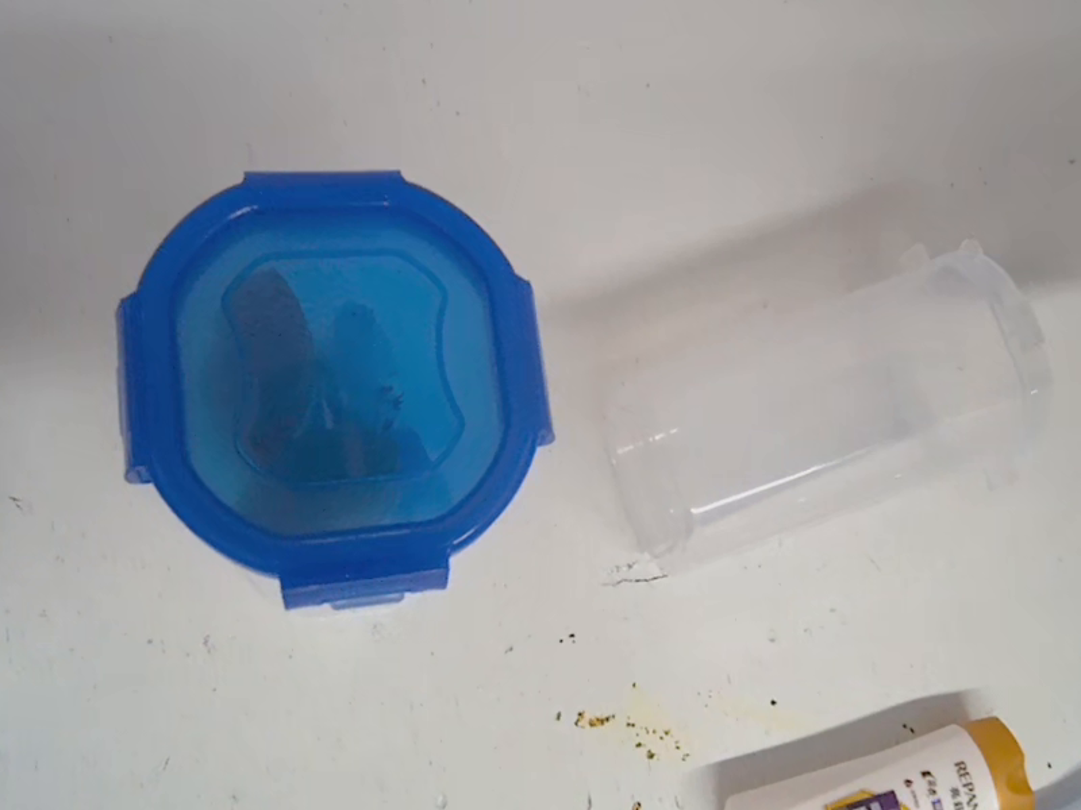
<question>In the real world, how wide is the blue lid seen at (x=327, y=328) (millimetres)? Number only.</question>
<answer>88</answer>
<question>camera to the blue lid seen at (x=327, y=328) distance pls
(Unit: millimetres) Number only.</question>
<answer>197</answer>
